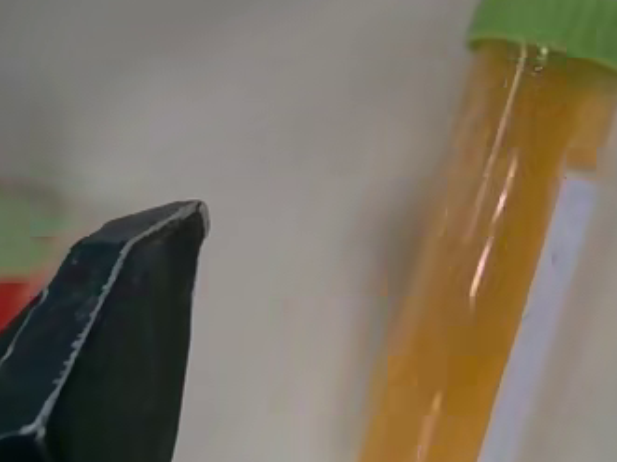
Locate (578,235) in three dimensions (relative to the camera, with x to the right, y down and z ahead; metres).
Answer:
(0.056, 0.001, 0.149)

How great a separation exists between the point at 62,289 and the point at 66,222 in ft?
0.30

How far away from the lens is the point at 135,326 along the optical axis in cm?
7.7

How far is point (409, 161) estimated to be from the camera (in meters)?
0.15

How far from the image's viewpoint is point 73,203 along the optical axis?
16.0 cm

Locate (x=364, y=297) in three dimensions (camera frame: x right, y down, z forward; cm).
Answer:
(1.2, 1.4, 15.7)

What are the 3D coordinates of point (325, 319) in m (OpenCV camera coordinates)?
(0.004, 0.018, 0.158)

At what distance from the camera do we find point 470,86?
0.15 m

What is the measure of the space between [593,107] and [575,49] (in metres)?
0.02

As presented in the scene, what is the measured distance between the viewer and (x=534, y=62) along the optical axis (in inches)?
5.28

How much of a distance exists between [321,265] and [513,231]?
41 mm

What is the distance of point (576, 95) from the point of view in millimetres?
136

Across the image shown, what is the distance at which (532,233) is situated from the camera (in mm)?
140

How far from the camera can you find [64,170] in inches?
6.30

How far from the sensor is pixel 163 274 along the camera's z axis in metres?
0.09

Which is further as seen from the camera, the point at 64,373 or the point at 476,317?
the point at 476,317

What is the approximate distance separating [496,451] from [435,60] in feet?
0.27
